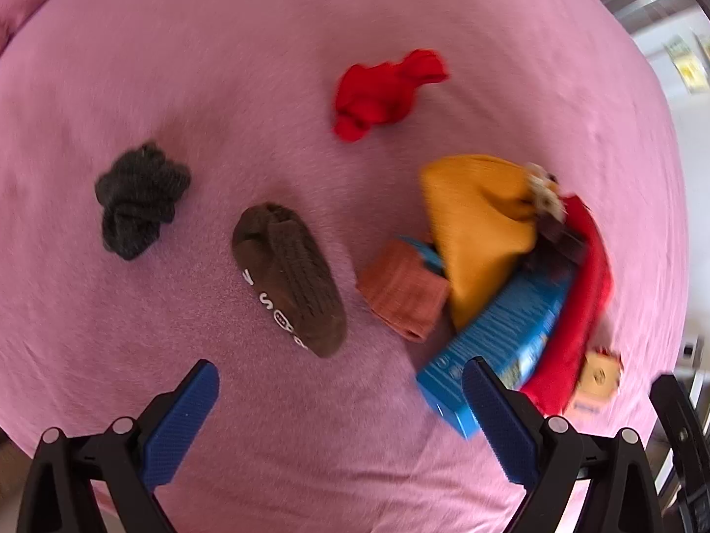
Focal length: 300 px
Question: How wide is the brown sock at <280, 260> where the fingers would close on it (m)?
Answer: 0.045 meters

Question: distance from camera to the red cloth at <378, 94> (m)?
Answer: 0.168 meters

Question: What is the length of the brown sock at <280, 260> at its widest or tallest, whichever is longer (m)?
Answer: 0.097 meters

